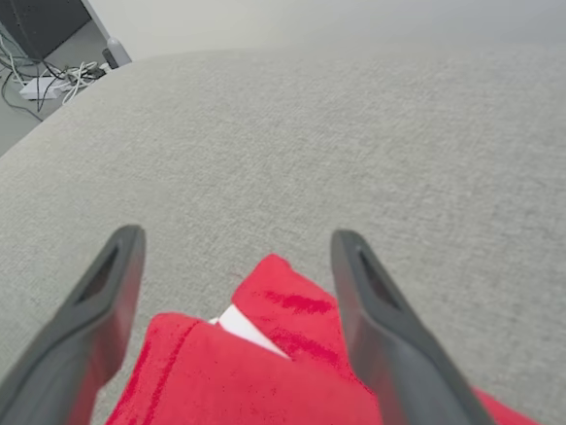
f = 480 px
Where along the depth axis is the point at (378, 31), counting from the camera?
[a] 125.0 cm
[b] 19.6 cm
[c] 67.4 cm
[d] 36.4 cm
[c] 67.4 cm
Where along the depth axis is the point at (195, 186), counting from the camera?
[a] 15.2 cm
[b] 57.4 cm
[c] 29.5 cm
[c] 29.5 cm
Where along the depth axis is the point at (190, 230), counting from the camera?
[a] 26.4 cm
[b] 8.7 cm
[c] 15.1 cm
[a] 26.4 cm
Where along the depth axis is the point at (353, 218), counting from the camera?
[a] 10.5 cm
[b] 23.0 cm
[b] 23.0 cm
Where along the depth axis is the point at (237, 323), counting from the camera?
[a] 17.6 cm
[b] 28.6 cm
[a] 17.6 cm
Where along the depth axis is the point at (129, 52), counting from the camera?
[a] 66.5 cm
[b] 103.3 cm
[b] 103.3 cm
